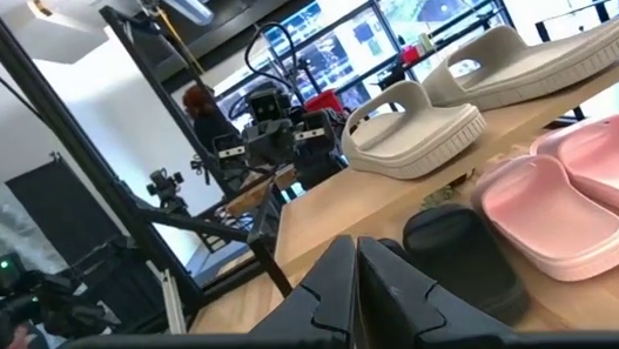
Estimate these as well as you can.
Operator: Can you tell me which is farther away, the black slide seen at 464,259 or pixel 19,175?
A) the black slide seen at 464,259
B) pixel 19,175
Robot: B
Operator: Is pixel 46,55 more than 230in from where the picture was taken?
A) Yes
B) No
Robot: B
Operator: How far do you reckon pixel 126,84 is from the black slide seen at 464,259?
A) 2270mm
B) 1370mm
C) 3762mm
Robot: C
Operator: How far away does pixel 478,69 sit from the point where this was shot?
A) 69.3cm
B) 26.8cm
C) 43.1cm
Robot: C
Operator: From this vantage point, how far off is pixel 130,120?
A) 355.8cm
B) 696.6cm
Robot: A
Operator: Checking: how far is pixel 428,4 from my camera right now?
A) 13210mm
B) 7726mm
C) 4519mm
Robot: C
